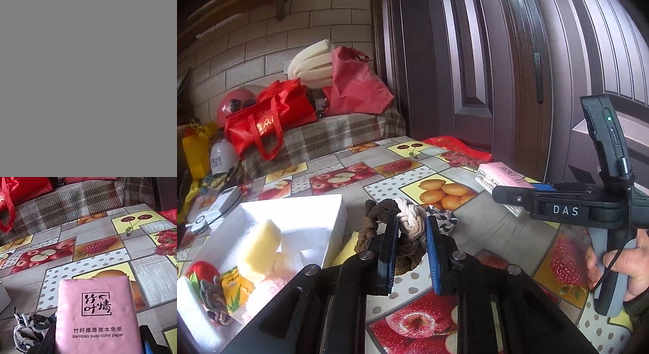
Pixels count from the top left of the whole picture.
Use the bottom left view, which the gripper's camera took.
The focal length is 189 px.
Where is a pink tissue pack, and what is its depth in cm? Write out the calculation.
Position in the image: (98, 329)
Endpoints: (55, 330), (139, 328)
Size in pixels = sqrt((139 - 55)^2 + (330 - 328)^2) = 84 px
Physical size ≈ 4.8 cm
Depth = focal length * physical size / size in pixels = 189 * 4.8 / 84 = 10.8 cm
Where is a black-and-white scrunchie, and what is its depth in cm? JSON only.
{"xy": [29, 329], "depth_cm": 18.0}
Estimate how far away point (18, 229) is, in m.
0.726
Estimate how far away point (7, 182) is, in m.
0.617
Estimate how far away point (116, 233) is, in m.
0.429
